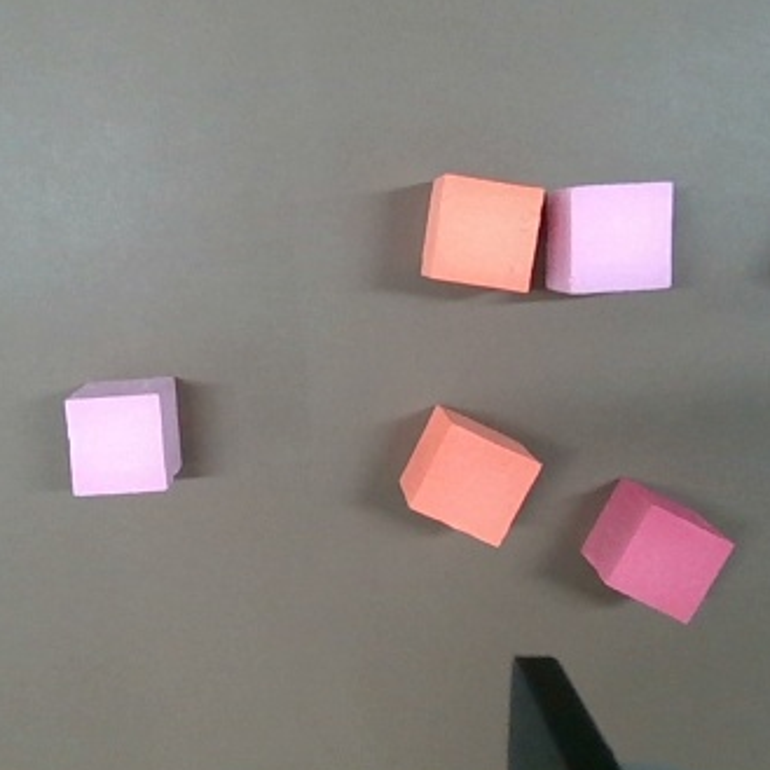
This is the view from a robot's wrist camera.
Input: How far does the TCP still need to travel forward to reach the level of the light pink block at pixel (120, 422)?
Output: 39.3 centimetres forward.
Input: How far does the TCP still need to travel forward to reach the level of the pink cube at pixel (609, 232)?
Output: 38.0 centimetres forward.
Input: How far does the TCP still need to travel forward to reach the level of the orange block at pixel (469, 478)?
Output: 39.2 centimetres forward.
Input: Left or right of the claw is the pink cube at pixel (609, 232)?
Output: Right, judging by the image.
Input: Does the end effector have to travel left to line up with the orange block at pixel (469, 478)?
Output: Nope
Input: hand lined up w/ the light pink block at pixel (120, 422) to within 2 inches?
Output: Nope
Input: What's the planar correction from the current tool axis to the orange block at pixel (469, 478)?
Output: It's 11.2 centimetres right and 4.5 centimetres down in the gripper's frame.
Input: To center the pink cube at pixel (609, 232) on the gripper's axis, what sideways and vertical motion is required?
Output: To line the gripper up with the pink cube at pixel (609, 232) in its own frame, it should move 19.1 centimetres right and 10.5 centimetres up.
